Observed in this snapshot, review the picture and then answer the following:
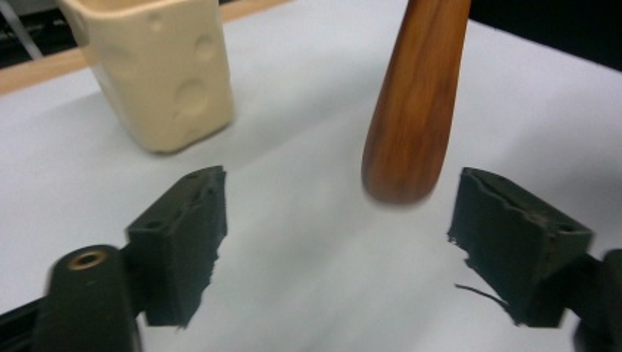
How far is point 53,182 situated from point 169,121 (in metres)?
0.097

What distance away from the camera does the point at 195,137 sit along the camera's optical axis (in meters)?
0.254

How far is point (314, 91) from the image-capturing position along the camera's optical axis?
0.319 meters

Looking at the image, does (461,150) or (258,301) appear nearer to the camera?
(258,301)

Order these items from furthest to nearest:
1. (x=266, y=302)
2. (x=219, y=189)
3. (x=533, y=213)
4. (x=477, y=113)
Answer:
(x=477, y=113) > (x=266, y=302) > (x=219, y=189) > (x=533, y=213)

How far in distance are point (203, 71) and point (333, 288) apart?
0.169m

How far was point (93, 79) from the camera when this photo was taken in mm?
318

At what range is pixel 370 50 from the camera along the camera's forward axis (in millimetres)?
380

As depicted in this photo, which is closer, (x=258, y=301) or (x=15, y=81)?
(x=258, y=301)

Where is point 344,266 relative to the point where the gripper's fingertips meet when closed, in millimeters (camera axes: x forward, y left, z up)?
(86, -11, -50)

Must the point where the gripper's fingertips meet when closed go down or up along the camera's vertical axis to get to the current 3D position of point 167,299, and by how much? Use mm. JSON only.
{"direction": "down", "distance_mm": 20}

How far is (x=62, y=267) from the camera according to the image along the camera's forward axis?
6.0 cm

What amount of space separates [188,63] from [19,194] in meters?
0.153

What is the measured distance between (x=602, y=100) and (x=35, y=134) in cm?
54.4

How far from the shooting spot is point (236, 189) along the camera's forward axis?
23.4cm

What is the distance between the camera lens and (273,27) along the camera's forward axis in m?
0.412

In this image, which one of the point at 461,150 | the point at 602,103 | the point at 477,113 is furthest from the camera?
the point at 602,103

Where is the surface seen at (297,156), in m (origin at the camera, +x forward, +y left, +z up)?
(0.259, 0.010, 0.016)

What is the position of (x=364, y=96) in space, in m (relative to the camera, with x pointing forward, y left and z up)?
(0.319, -0.055, 0.080)

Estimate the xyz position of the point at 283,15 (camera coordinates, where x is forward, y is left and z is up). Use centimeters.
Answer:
(43.5, 3.5, 22.1)

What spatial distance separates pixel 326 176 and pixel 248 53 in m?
0.202

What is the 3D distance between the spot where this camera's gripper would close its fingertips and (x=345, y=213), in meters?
0.115

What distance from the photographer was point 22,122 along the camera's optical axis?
0.272 m

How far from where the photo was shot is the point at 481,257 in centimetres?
8.5

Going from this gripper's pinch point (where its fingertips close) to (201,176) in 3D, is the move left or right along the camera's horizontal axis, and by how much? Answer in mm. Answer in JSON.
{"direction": "left", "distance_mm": 41}

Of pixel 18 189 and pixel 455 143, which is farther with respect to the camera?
pixel 455 143

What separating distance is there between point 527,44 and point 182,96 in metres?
0.433
